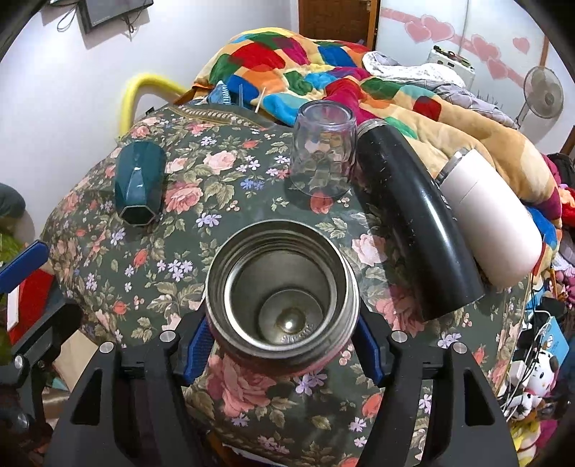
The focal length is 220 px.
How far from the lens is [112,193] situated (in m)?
0.308

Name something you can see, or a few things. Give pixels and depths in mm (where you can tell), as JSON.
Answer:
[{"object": "white flask", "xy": [492, 223]}, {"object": "red steel-mouthed cup", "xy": [282, 298]}, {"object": "black flask", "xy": [417, 219], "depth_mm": 149}]

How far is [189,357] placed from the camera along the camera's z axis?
6.6 centimetres

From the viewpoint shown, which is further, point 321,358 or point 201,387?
point 201,387

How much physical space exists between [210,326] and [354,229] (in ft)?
0.547

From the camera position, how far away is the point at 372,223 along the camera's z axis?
8.20 inches

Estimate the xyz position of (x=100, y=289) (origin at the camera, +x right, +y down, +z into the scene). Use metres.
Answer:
(-0.217, 0.063, 0.198)

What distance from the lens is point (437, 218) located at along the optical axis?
139mm

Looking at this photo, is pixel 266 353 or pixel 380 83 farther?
pixel 380 83

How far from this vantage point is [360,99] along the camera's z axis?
46.4 centimetres

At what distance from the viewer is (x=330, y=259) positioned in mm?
83

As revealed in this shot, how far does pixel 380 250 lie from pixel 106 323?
302 millimetres

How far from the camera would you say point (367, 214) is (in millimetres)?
213

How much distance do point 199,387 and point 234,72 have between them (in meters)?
0.693

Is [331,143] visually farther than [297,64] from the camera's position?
No

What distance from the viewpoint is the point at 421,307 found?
0.143m

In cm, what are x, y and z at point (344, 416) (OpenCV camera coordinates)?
(5.2, 14.4, 13.0)

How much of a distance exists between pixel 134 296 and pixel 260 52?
0.713 m
